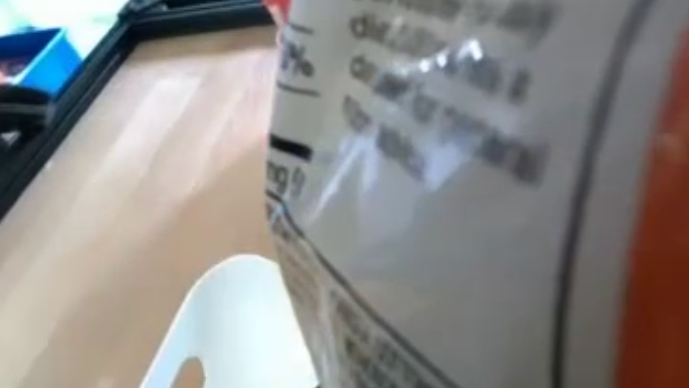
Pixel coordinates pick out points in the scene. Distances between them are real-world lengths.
distance from pixel [73, 33] to pixel [223, 141] is roughly 100.1 inches
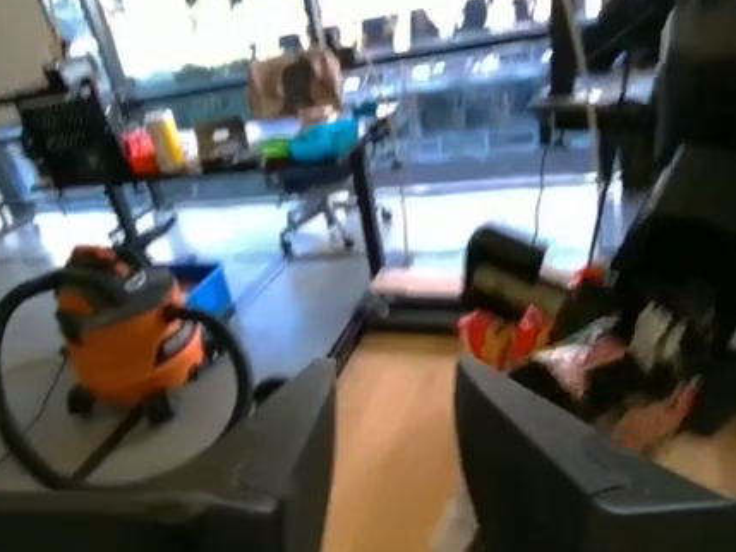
distance from pixel [55, 156] to pixel [494, 16] is roughly 90.9 inches
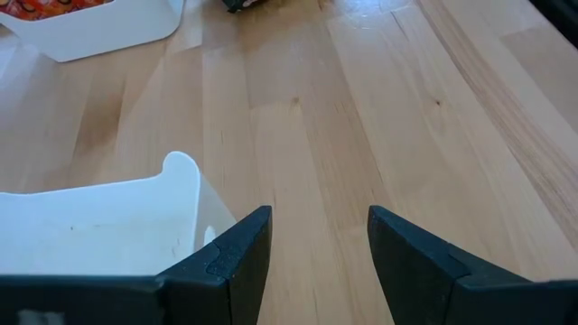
distance from pixel [519, 266] to pixel [346, 220] is roughly 4.3 inches
